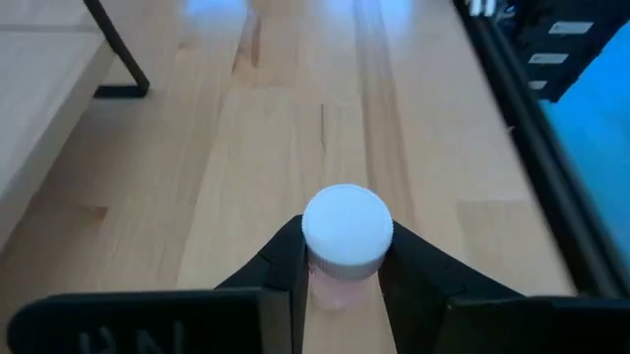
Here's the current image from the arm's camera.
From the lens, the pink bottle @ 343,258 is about 8.6 centimeters away.
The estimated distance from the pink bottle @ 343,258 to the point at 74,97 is 16.2 centimeters.
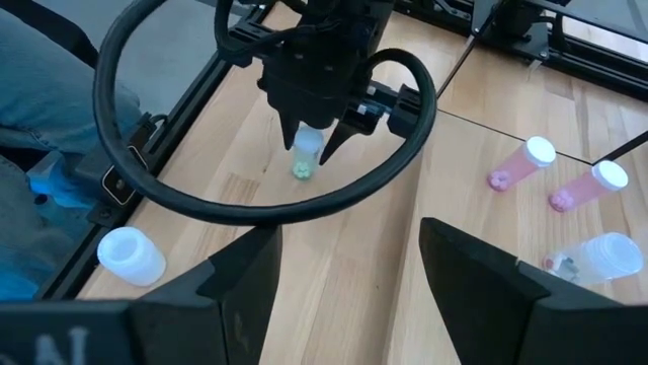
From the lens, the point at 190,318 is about 4.8 centimeters away.
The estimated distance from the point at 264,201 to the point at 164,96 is 117.3 centimeters.
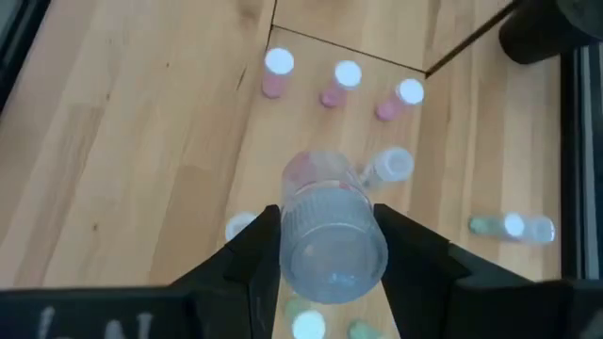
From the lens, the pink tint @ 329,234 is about 8.3 centimeters away.
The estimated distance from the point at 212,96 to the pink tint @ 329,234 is 32.6 centimeters.
